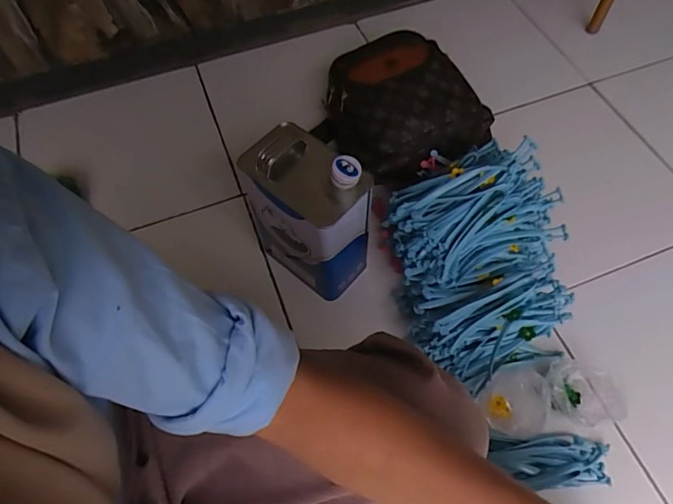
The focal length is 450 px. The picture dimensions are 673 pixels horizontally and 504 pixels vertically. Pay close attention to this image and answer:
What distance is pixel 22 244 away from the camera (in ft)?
0.522

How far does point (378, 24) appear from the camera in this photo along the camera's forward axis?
3.427ft

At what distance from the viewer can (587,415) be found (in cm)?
60.4

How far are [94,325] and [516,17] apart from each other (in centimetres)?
113.1

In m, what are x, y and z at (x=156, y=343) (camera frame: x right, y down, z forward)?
(-0.088, 0.044, 0.217)

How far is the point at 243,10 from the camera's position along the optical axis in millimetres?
920

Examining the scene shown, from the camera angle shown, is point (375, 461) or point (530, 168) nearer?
point (375, 461)

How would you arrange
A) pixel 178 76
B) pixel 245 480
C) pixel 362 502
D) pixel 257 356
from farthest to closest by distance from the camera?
pixel 178 76
pixel 245 480
pixel 362 502
pixel 257 356

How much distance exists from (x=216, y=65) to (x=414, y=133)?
1.582ft

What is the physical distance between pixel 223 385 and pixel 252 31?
0.902m

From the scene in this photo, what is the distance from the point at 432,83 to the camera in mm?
744

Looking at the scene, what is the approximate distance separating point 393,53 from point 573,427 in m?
0.662

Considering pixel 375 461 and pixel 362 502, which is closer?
pixel 375 461

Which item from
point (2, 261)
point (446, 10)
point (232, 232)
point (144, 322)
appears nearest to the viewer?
point (2, 261)

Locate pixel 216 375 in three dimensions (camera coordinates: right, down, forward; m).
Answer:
(-0.066, 0.068, 0.245)

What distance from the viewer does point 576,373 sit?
0.641 meters

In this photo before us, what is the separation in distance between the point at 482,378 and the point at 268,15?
827 mm

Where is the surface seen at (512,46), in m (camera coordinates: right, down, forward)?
(0.407, -0.477, 1.033)

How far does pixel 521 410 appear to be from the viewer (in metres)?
0.634

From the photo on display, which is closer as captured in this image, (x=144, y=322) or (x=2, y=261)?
(x=2, y=261)

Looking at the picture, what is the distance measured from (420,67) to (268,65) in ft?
1.217

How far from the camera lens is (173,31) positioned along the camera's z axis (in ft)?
2.954

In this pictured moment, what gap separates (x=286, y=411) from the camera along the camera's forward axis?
0.276 meters
